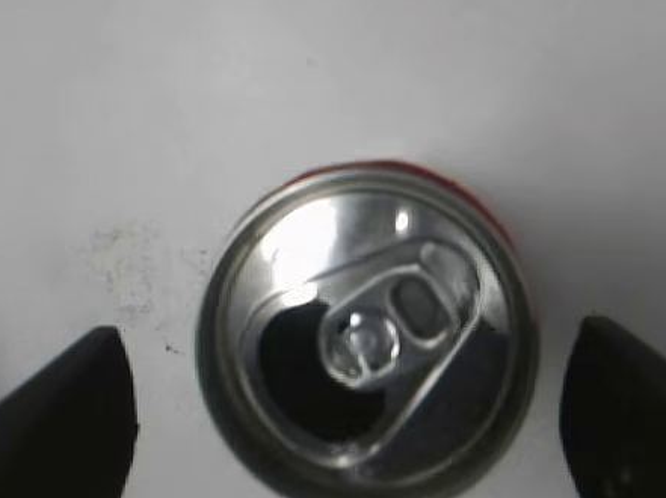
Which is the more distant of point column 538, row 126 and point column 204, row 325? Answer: point column 538, row 126
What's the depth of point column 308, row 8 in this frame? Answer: about 24.4 cm
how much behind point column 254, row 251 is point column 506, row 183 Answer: about 12.7 cm
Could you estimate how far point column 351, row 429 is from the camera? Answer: about 11.6 cm
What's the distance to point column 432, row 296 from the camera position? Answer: about 11.3 cm
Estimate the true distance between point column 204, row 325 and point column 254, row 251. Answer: about 1.4 cm
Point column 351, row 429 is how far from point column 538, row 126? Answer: about 15.5 cm
